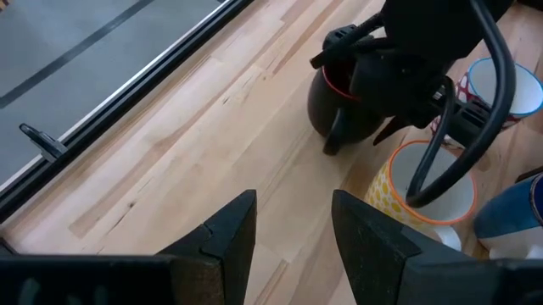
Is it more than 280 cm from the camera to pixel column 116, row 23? No
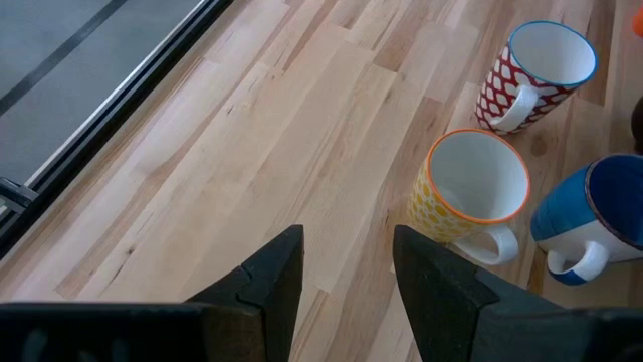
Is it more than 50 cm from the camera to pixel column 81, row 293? No
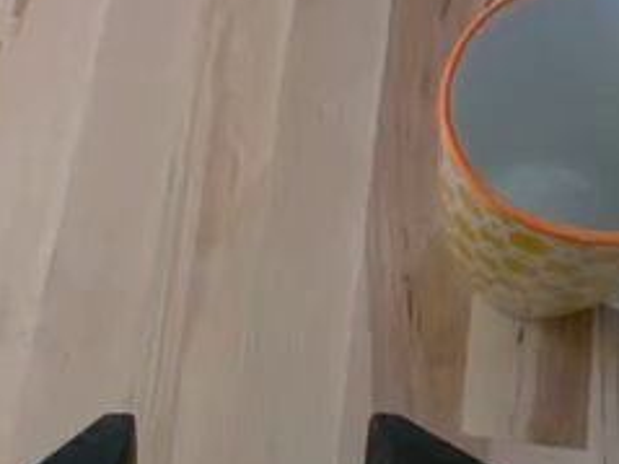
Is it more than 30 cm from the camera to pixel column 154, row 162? Yes
